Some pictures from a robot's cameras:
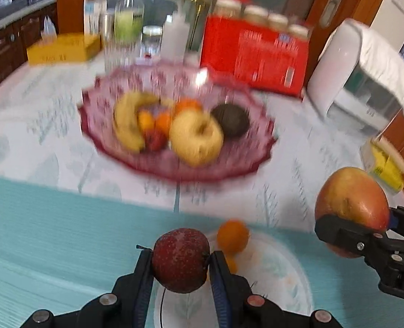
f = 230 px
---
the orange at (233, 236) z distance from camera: 23 centimeters
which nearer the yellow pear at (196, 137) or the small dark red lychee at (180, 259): the small dark red lychee
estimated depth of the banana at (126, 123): 28 centimeters
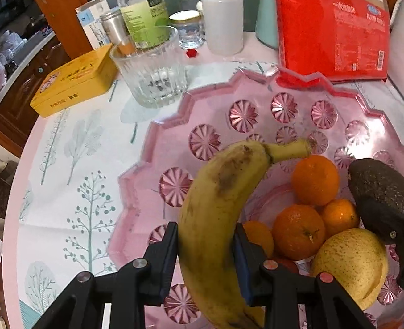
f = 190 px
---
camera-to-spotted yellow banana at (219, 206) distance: 10 centimeters
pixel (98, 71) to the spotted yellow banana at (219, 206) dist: 28 centimeters
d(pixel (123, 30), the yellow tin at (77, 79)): 12 centimeters
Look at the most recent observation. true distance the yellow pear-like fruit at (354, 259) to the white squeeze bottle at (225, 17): 32 centimeters
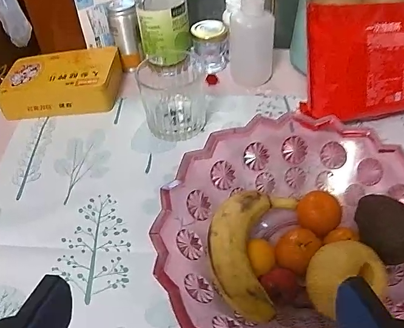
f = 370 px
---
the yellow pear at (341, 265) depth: 27 centimeters
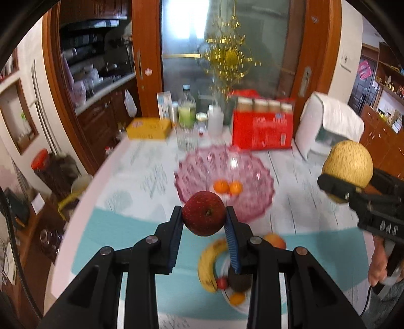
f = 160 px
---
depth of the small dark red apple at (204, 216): 10 centimeters
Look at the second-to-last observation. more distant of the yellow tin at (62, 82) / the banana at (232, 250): the yellow tin
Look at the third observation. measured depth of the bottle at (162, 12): 48 centimeters
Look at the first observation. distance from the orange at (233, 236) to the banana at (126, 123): 19 centimeters
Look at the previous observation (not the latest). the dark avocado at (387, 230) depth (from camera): 29 centimeters
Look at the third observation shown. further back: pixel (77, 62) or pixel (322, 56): pixel (77, 62)
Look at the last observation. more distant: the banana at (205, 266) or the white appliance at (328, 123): the white appliance
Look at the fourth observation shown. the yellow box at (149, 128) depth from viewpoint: 61 centimeters
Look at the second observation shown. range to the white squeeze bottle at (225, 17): 22 centimeters
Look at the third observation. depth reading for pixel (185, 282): 29 centimeters
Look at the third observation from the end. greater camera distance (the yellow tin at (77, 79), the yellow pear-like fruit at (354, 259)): the yellow tin
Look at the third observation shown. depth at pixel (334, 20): 39 centimeters
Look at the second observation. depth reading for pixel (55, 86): 25 centimeters
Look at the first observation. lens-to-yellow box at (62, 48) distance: 42 centimeters
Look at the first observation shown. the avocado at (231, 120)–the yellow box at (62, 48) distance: 45 centimeters
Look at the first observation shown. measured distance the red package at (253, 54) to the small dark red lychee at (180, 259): 48 centimeters
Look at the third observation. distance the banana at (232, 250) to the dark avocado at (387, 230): 14 centimeters
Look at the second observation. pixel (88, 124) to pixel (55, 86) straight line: 13 centimeters
